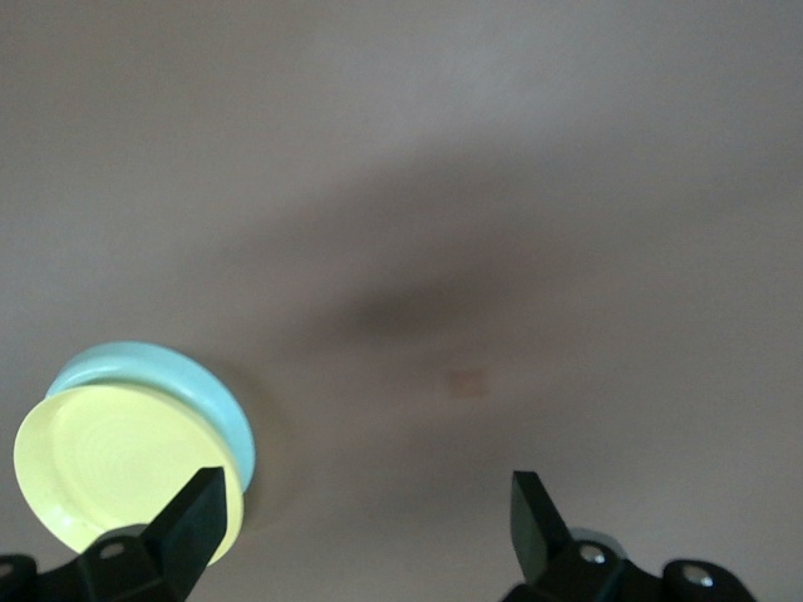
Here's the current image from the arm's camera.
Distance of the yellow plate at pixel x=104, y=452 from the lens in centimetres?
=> 38.8 centimeters
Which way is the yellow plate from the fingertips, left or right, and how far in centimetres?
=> 22.9 centimeters to the left
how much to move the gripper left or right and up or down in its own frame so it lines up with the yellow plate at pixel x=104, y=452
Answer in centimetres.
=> 22.9 centimeters to the left; 8.6 centimeters down
